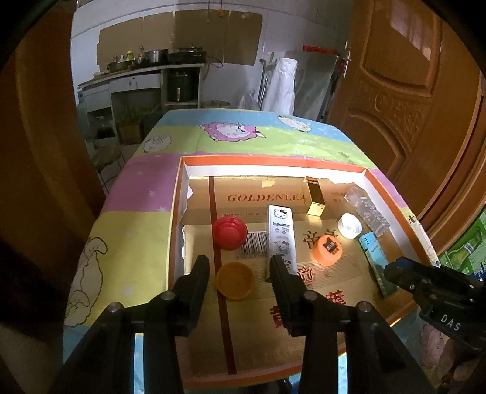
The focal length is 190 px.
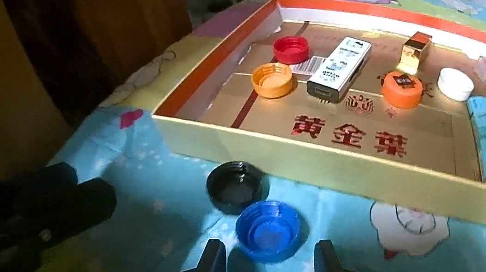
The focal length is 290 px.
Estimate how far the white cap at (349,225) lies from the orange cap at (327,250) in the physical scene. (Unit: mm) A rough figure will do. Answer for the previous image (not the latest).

53

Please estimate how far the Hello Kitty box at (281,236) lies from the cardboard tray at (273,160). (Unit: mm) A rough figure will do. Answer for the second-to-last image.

115

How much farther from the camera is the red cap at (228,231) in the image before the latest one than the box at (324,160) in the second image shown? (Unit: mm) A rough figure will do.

29

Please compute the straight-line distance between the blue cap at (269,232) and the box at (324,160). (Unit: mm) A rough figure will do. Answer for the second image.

45

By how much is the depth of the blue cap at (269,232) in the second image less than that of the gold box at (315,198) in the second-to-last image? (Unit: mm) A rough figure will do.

62

